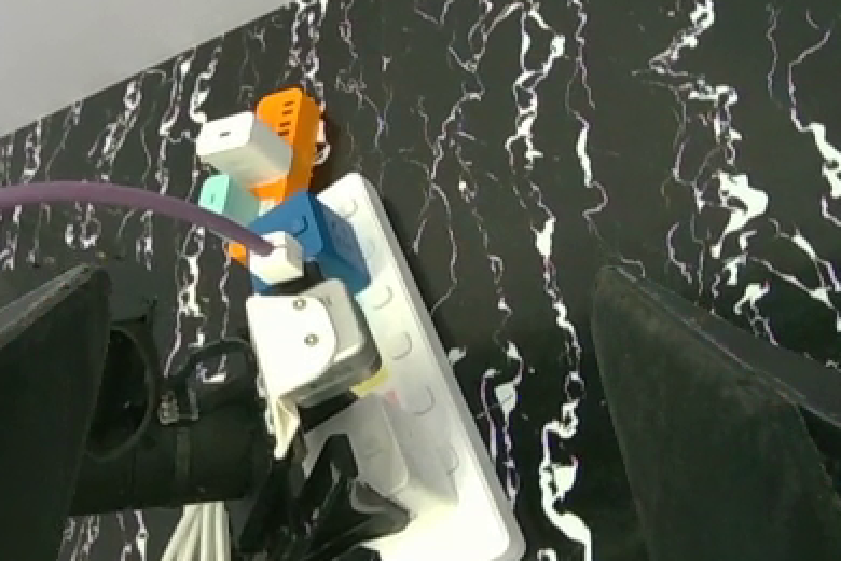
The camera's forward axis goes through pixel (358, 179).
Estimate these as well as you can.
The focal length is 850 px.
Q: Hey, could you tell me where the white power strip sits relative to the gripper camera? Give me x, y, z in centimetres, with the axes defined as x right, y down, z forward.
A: 3.3, 15.0, 48.8
